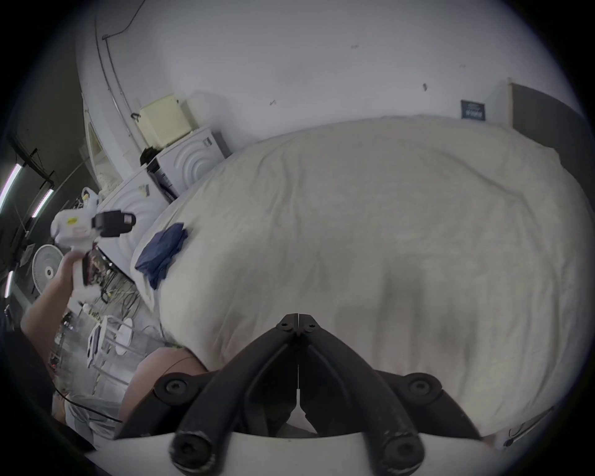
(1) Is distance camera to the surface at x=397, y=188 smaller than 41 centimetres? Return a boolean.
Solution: true
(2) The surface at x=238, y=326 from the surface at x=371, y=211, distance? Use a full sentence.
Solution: A straight line from the surface at x=238, y=326 to the surface at x=371, y=211 would be 27.9 centimetres long.
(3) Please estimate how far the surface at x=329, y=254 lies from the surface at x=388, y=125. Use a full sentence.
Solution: From the surface at x=329, y=254 to the surface at x=388, y=125 it is 72.2 centimetres.
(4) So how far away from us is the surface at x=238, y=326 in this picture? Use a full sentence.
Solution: From the viewpoint of this photo, the surface at x=238, y=326 is 22.1 centimetres away.
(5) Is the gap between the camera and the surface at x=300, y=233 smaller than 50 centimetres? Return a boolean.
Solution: true
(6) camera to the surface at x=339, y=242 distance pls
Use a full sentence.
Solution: The distance between the camera and the surface at x=339, y=242 comes out to 26.5 centimetres.
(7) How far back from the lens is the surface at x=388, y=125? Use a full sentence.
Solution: The depth at the surface at x=388, y=125 is 60.6 centimetres.
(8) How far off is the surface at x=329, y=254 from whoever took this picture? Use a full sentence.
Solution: The depth of the surface at x=329, y=254 is 25.5 centimetres.
